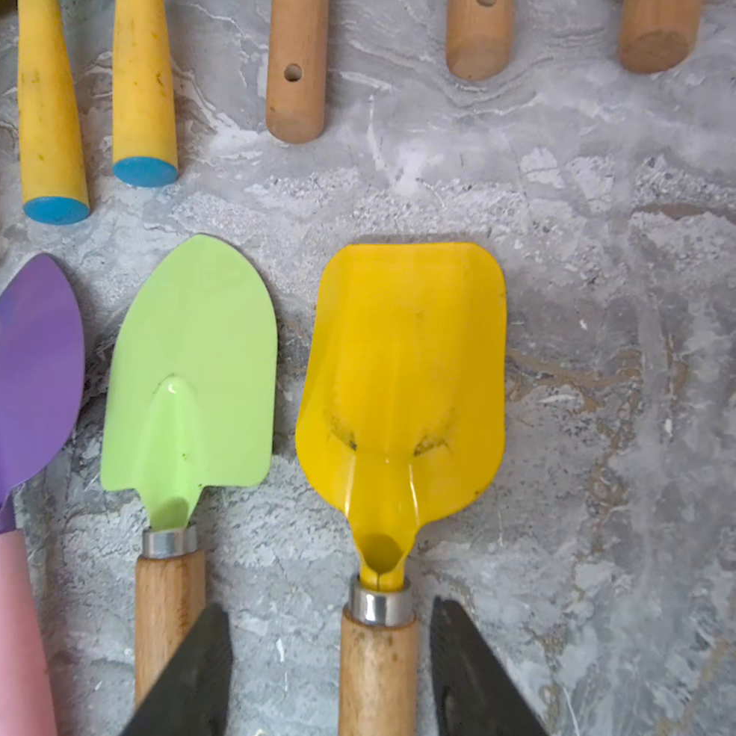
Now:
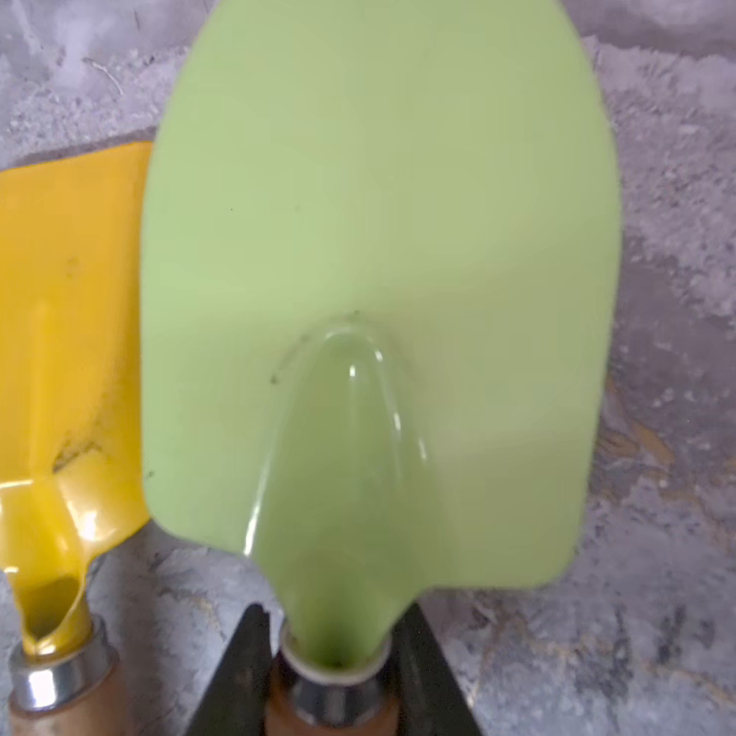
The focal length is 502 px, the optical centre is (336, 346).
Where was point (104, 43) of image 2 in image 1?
[433, 171]
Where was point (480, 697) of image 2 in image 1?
[697, 708]
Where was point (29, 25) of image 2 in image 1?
[378, 150]
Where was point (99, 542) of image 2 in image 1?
[430, 513]
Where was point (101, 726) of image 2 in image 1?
[412, 654]
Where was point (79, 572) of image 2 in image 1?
[406, 534]
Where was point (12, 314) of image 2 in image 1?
[374, 344]
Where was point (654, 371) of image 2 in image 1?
out of view
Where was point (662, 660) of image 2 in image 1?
out of view
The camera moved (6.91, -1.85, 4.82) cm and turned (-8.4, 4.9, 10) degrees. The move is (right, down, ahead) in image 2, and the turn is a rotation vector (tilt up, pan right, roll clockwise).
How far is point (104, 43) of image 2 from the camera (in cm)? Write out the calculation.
Same point in image 1: (433, 171)
Lens distortion: small, but non-square pixels can throw off triangulation
Depth by eye ≈ 13.1 cm
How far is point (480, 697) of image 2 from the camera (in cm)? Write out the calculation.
Same point in image 1: (697, 708)
Lens distortion: small, but non-square pixels can throw off triangulation
Depth by eye ≈ 11.1 cm
